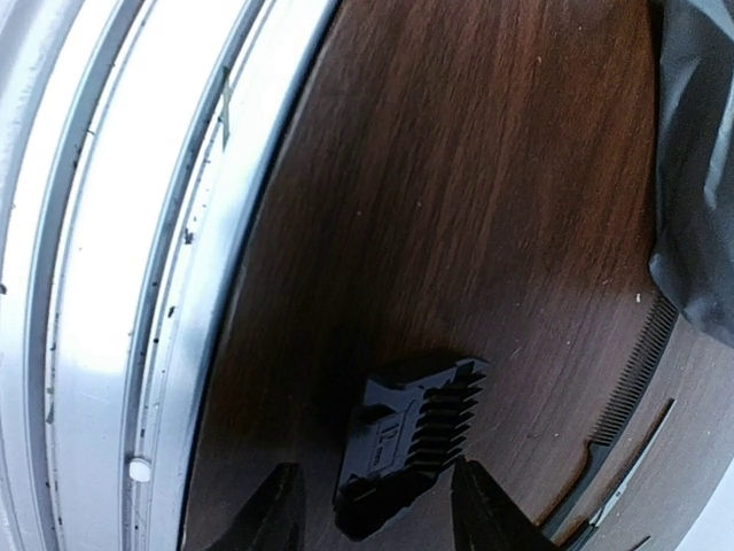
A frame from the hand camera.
Operator: how far till the fingertips are even with the grey pouch
Robot: approximately 1.9 inches
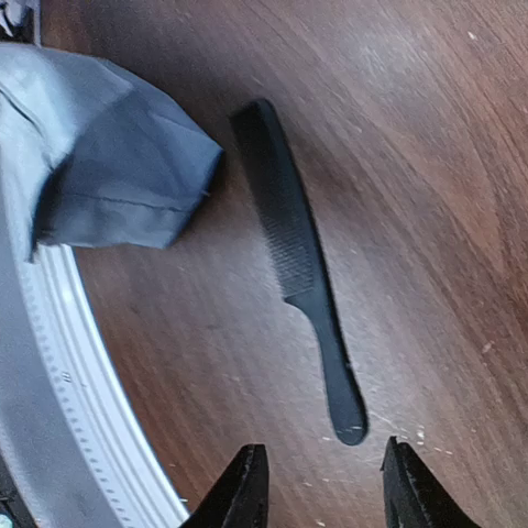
Operator: how far till the fingertips are even with the long black comb at (271, 169)
Robot: approximately 4.9 inches
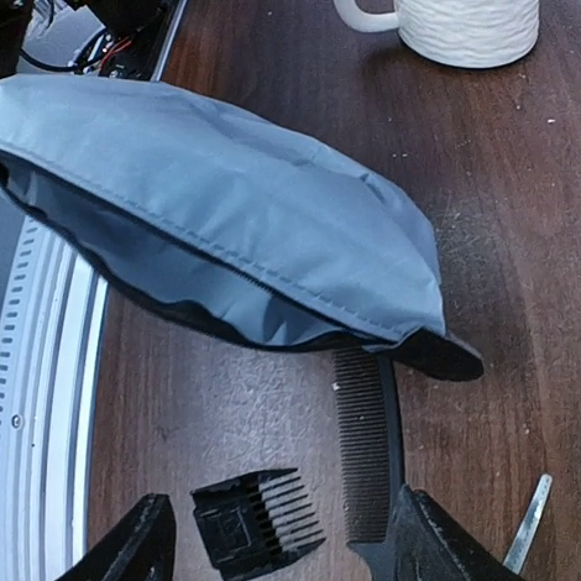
Operator: how far till the fingertips are even with the long black comb at (367, 404)
Robot: approximately 3.5 inches
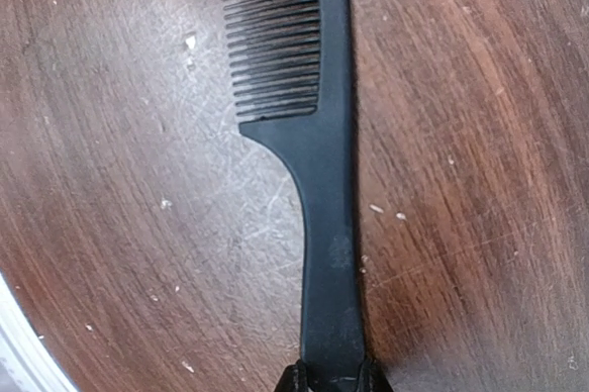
Operator: how far till the fingertips are even with the comb
Robot: approximately 0.6 inches
